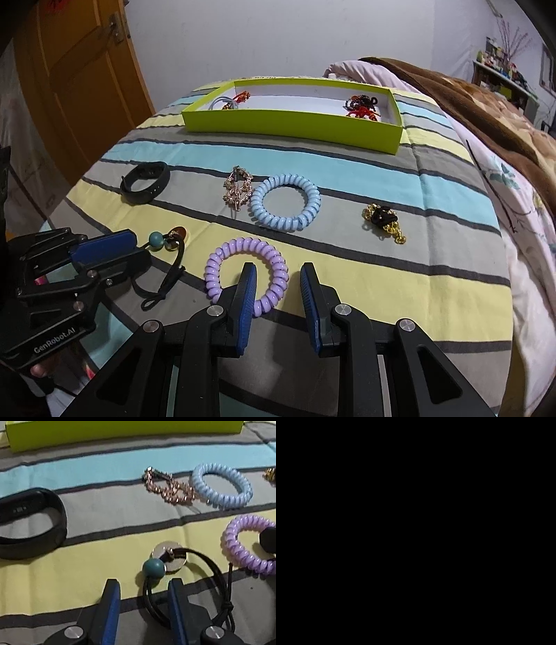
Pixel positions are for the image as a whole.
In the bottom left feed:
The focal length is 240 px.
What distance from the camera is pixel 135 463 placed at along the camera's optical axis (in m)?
0.213

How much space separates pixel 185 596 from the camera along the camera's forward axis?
102 mm

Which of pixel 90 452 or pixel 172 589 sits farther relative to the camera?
pixel 90 452

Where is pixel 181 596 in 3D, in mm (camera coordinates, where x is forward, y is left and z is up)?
(102, -19, -28)

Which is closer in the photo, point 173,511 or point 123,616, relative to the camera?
point 123,616

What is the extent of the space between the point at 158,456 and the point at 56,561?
13.9 centimetres

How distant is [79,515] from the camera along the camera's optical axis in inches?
6.64

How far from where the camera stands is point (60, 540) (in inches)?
5.92

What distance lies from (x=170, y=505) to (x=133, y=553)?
52 mm

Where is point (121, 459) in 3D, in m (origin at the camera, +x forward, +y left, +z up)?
(0.216, 0.015, 0.067)

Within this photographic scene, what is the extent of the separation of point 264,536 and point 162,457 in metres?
0.122

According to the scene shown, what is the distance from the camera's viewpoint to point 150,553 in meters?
0.150

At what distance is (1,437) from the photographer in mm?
250

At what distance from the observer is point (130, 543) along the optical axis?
155 mm

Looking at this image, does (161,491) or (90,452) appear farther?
(90,452)

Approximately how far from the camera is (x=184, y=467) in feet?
0.696
